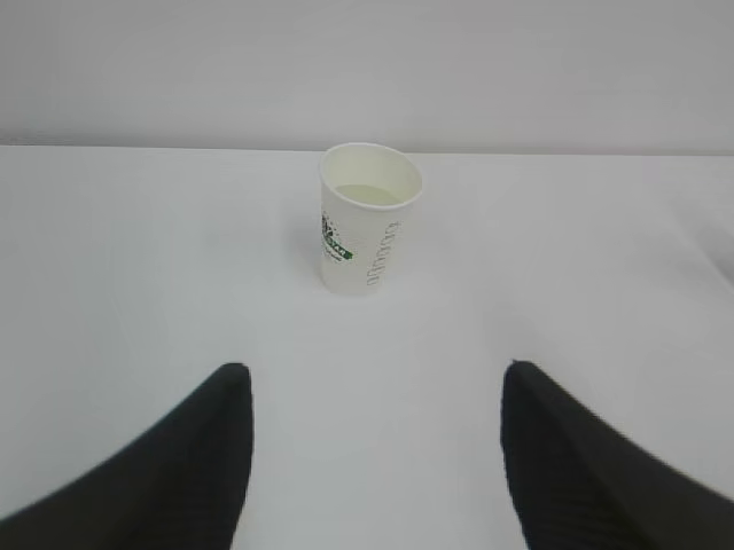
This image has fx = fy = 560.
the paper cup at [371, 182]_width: 6.4 cm.
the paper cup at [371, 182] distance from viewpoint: 47.1 cm.
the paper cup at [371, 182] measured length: 12.8 cm.
